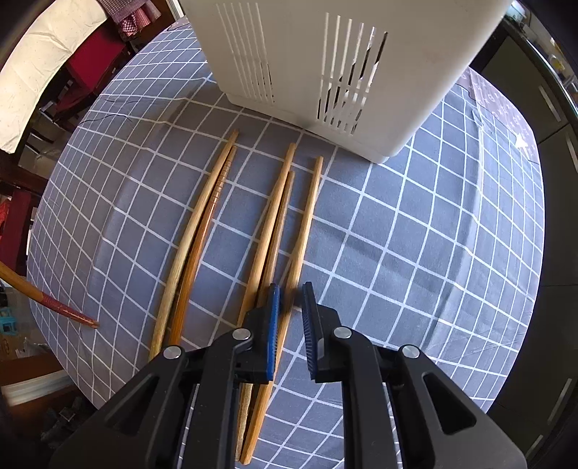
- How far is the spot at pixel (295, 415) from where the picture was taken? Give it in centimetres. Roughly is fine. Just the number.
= 12
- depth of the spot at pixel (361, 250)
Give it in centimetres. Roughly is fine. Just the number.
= 13
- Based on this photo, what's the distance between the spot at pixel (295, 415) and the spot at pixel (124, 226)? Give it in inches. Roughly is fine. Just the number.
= 7
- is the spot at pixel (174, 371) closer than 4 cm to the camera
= No.
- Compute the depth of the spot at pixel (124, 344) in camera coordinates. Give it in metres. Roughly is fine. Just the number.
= 0.13
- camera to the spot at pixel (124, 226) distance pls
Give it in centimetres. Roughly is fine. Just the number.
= 14
